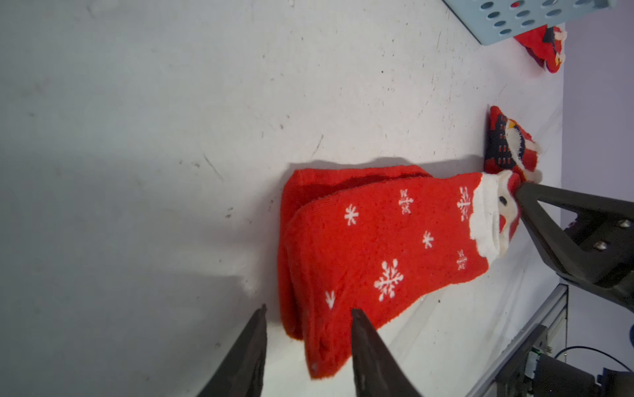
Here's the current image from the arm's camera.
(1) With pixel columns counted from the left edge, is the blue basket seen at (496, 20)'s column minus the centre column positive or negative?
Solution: positive
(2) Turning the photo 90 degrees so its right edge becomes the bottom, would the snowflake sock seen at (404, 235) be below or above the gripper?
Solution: below
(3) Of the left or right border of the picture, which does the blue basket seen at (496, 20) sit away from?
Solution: left
